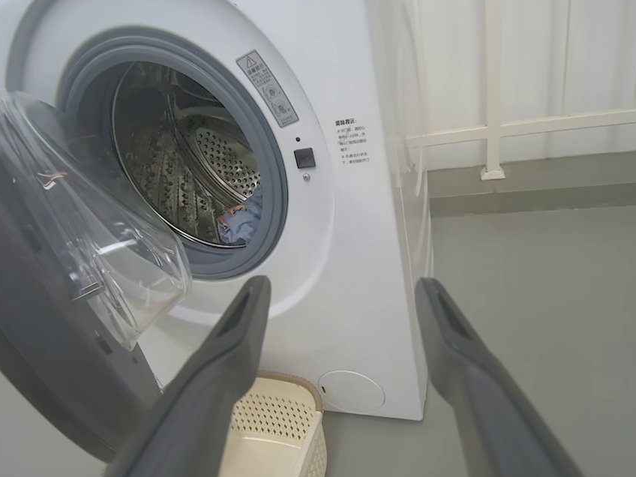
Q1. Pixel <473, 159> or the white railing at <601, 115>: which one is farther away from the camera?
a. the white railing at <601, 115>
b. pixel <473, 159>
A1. b

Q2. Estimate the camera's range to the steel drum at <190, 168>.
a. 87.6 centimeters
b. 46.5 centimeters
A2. a

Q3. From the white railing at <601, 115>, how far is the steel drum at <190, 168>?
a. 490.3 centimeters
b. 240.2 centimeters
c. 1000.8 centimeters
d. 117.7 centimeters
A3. d

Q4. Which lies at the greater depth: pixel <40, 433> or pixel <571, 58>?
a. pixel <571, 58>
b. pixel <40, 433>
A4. a

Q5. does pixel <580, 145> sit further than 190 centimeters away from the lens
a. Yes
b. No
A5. b

